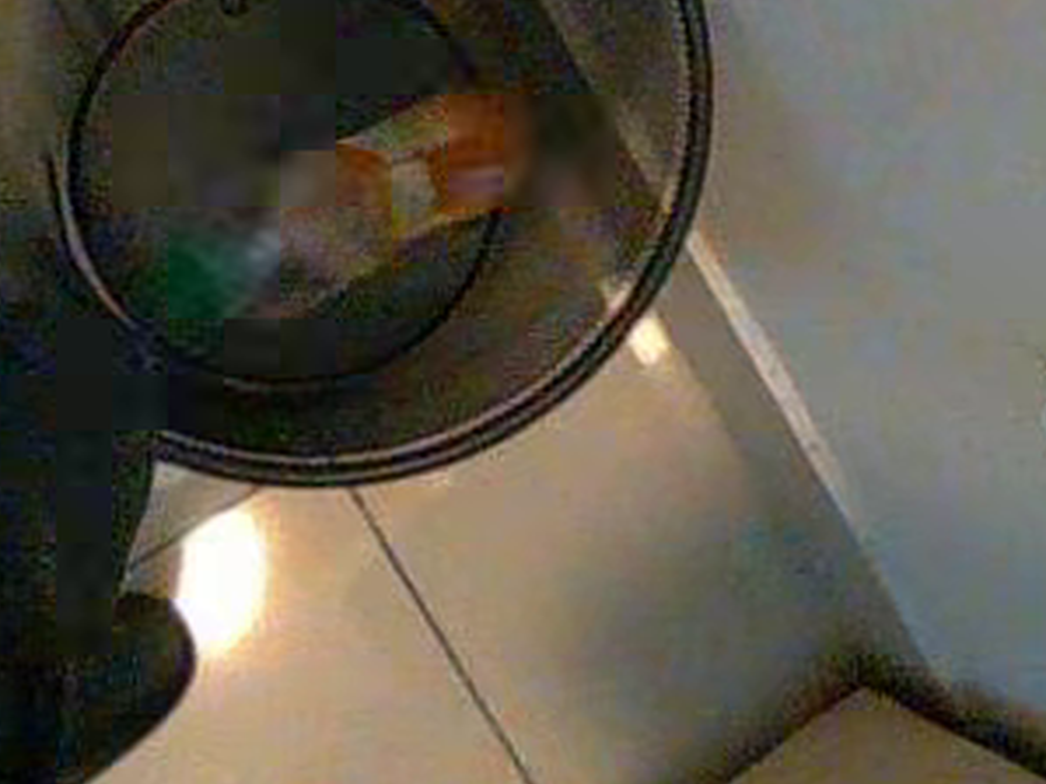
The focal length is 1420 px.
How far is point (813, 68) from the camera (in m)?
0.459
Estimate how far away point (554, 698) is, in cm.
70.5
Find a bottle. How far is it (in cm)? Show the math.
Pixel: (439, 166)
Opposite edges: (152, 312), (522, 113)
Size in pixels = √((522 − 152)² + (312 − 113)²) = 420 px
True size ≈ 19.4 cm
Depth = focal length × true size / size in pixels = 1420 × 19.4 / 420 = 65.6 cm
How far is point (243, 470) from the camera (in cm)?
45.6
